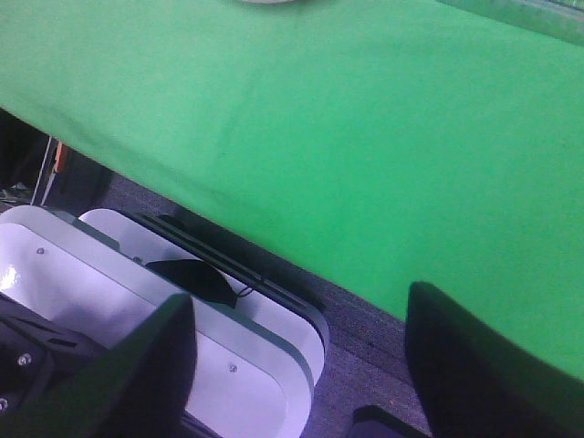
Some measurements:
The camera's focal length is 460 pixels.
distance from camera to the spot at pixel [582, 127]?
0.32 m or so.
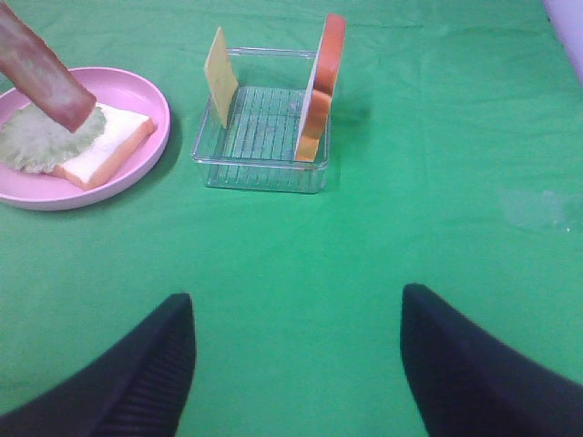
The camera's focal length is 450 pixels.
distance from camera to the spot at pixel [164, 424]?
0.09 m or so.
